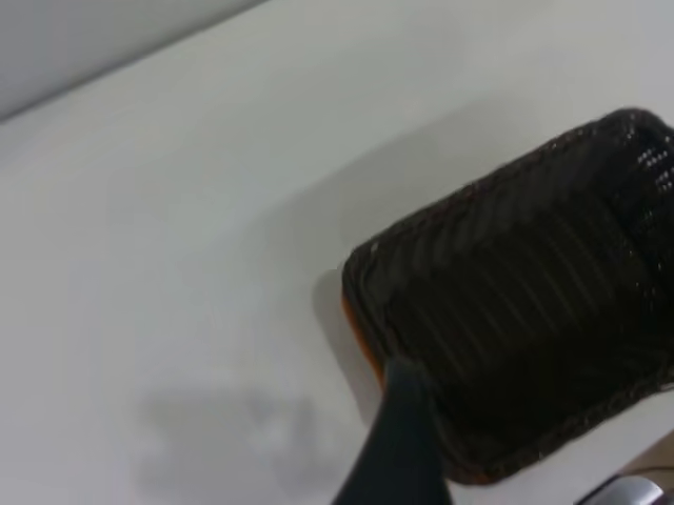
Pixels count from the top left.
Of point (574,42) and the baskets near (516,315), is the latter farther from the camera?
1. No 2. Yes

1

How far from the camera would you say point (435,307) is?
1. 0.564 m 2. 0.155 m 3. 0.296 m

1

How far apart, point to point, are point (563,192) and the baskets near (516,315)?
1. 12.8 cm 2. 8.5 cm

1

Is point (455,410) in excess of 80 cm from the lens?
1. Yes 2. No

2

